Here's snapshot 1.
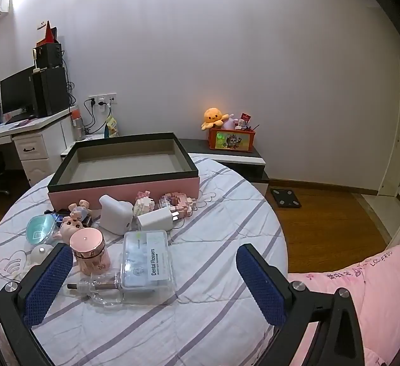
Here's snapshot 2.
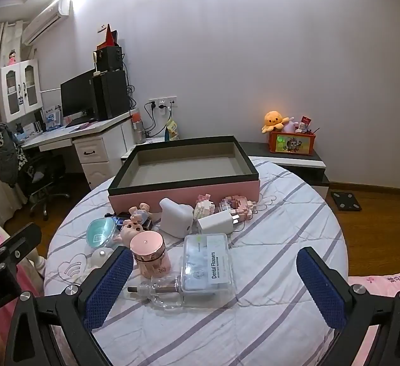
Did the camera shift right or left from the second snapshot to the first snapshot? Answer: right
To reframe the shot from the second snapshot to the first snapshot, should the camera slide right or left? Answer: right
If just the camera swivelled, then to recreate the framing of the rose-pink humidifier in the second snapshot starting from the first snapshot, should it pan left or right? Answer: left
